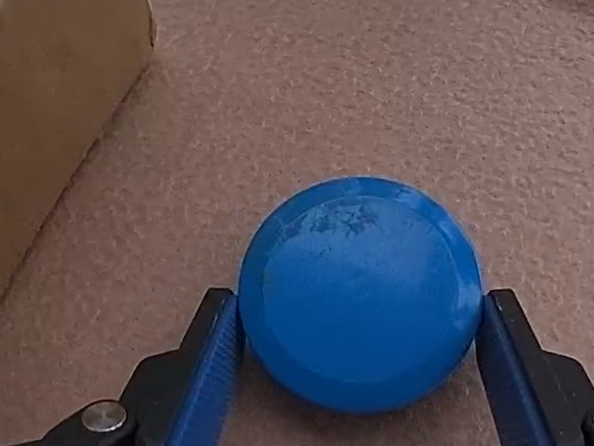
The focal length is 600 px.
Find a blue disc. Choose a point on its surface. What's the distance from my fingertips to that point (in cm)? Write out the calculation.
Where the fingertips would meet: at (362, 313), depth ≈ 12.9 cm
Blue disc: at (362, 291), depth ≈ 11.5 cm
Ahead = object depth - fingertip depth = 11.5 - 12.9 = -1.4 cm
Right of the fingertips ≈ 0.0 cm
Down from the fingertips ≈ -0.9 cm
Distance = sqrt(ahead^2 + right^2 + down^2) = sqrt((-1.4)^2 + 0.0^2 + (-0.9)^2) = 1.7 cm
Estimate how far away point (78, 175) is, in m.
0.152
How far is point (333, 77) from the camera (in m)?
0.169
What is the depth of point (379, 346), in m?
0.111
